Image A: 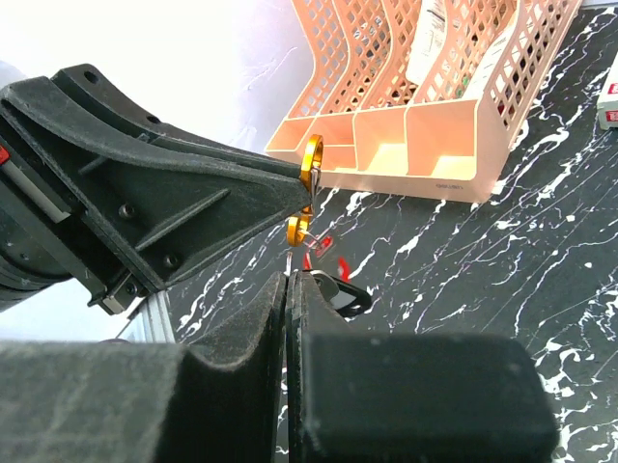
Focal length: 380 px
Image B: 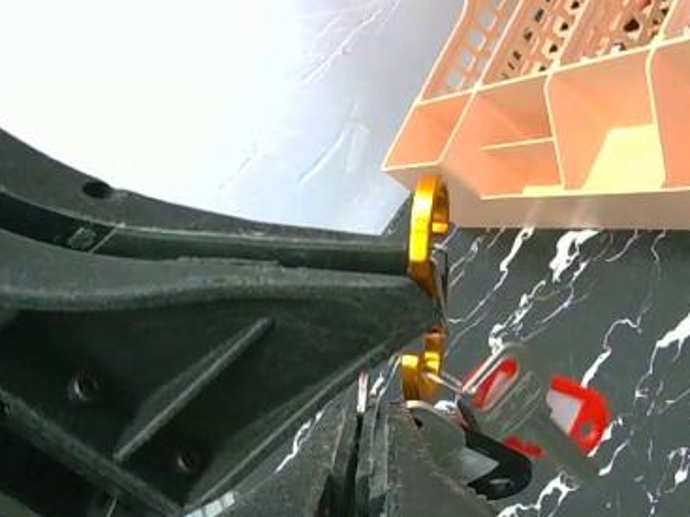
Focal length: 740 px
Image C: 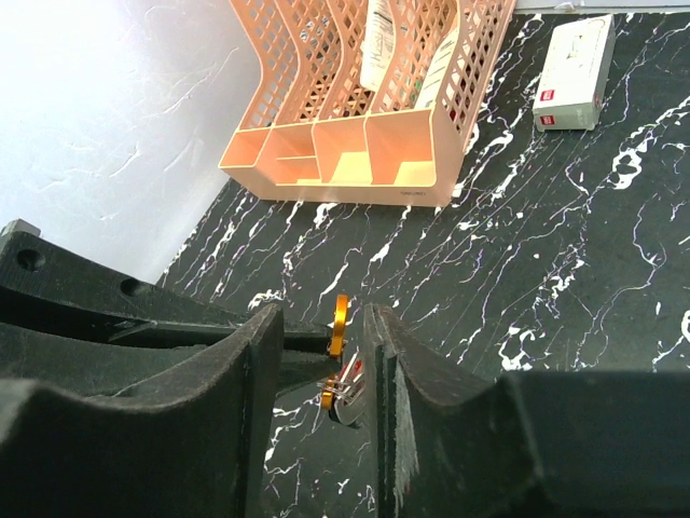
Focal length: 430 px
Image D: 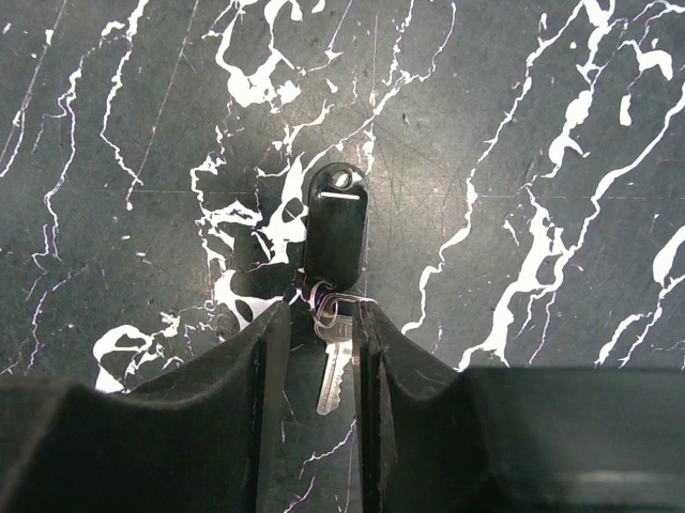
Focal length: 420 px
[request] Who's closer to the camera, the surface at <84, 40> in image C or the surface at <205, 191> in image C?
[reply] the surface at <84, 40> in image C
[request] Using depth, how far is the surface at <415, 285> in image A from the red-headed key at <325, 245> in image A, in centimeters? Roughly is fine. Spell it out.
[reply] sixteen centimetres
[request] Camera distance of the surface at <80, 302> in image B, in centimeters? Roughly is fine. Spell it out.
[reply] fifteen centimetres
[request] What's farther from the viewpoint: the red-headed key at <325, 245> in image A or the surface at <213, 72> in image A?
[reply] the surface at <213, 72> in image A
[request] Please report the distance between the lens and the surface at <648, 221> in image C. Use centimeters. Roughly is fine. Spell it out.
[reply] thirty-five centimetres
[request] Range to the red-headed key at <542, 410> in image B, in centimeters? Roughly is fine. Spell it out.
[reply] seventeen centimetres
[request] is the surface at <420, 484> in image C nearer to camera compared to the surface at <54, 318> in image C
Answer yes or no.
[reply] yes
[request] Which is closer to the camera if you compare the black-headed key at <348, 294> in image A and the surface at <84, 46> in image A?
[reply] the black-headed key at <348, 294> in image A
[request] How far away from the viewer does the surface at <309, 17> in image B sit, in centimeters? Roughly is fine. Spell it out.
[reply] sixty-nine centimetres
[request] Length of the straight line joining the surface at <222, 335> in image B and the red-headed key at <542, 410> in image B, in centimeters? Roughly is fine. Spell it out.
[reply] eight centimetres
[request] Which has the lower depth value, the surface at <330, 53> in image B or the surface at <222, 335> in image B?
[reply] the surface at <222, 335> in image B
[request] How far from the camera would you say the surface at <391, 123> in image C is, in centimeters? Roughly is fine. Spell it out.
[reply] forty-seven centimetres
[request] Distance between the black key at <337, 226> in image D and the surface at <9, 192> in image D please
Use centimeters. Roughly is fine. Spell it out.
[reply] twelve centimetres
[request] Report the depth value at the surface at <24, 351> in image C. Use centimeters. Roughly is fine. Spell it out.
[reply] twelve centimetres
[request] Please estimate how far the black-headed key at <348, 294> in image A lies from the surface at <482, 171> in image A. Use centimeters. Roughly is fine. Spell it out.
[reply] twenty-eight centimetres
